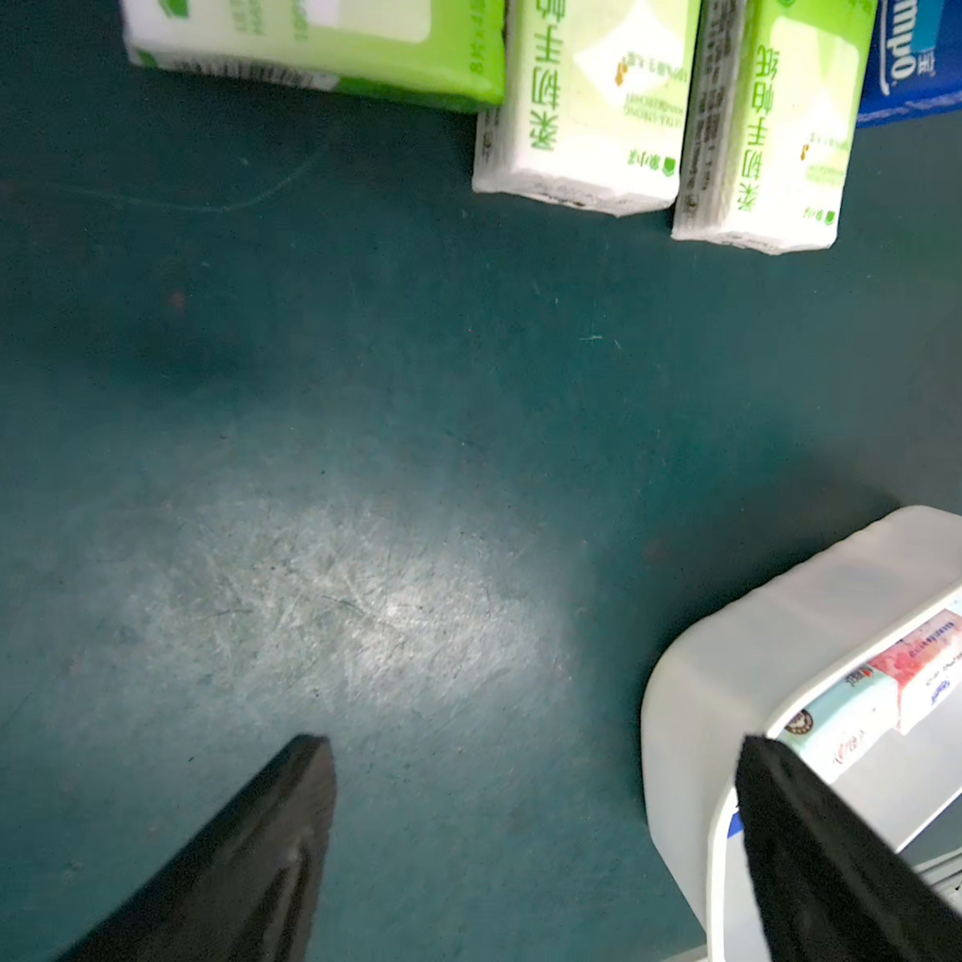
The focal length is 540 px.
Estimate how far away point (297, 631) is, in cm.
16.4
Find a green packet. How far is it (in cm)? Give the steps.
Pixel: (420, 51)
Edge pixels: (129, 56), (503, 56)
Apparent size = 503 - 129 = 374 px
Physical size ≈ 7.2 cm
Distance = focal length * physical size / apparent size = 540 * 7.2 / 374 = 10.4 cm
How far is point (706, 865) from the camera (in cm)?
20.3
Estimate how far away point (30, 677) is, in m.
0.136
